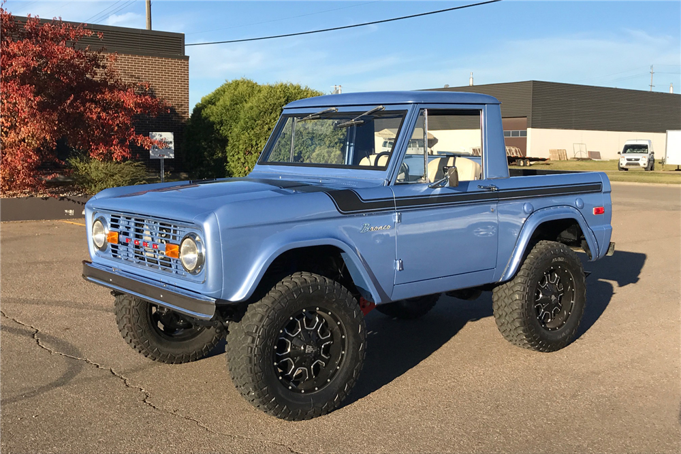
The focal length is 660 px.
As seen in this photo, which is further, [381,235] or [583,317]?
[583,317]

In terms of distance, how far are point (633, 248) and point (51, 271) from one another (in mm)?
9393

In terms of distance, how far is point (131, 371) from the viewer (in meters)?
5.20

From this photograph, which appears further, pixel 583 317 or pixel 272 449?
pixel 583 317

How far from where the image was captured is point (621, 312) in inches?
281

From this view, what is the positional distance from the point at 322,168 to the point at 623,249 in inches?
310

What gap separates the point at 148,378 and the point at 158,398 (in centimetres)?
42

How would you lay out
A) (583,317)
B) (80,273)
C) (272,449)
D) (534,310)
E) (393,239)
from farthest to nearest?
(80,273) → (583,317) → (534,310) → (393,239) → (272,449)

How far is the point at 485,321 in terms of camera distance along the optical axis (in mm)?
6824

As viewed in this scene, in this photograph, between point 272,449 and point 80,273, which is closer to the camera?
point 272,449

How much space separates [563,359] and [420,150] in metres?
2.20

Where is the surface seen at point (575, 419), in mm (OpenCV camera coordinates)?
(1539, 1261, 4332)

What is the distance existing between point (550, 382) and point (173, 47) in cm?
1996

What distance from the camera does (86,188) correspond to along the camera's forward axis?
15.7 metres

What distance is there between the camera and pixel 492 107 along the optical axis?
222 inches

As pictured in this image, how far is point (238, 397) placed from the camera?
185 inches

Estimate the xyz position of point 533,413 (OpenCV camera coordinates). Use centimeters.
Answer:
(129, 125, 442)

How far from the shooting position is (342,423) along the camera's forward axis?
4.30 m

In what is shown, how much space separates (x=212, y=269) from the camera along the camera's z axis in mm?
3855

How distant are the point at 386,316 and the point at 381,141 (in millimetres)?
2386

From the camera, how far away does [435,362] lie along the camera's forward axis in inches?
216

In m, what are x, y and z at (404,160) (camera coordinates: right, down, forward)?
(0.48, -0.50, 5.00)

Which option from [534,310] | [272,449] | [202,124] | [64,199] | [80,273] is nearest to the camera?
[272,449]
